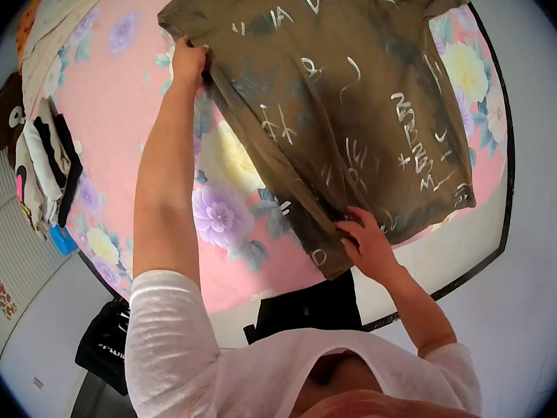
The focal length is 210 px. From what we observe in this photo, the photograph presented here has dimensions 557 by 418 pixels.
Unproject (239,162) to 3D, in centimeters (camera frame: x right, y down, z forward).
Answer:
(-7.7, -9.3, 41.3)

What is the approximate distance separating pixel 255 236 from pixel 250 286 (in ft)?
0.561

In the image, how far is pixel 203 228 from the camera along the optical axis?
47.6 centimetres

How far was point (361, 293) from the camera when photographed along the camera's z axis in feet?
5.134

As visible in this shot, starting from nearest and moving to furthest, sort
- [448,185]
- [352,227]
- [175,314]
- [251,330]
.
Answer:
[175,314] < [352,227] < [448,185] < [251,330]

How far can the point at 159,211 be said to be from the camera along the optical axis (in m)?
0.210

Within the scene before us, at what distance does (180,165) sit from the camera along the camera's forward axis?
0.806ft

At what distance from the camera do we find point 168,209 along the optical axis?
0.219 metres

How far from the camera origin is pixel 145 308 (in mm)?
151

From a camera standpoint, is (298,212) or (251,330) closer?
(298,212)

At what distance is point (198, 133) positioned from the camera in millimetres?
391

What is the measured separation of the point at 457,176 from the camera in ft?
1.236

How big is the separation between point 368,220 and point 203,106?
0.373 m

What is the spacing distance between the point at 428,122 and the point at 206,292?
0.719m

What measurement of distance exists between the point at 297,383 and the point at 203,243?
0.394 m

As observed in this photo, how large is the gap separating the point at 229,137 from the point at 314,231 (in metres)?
0.263

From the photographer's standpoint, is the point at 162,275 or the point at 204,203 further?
the point at 204,203

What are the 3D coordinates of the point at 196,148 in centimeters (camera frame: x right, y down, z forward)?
(-16.9, -12.3, 40.2)

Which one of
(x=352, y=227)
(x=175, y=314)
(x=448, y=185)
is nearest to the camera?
(x=175, y=314)

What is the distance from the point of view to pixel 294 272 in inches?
20.19

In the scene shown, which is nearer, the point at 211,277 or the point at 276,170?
the point at 276,170

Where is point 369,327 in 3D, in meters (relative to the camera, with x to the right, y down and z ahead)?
(0.686, 0.898, 1.325)

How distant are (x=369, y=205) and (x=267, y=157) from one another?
0.753 ft
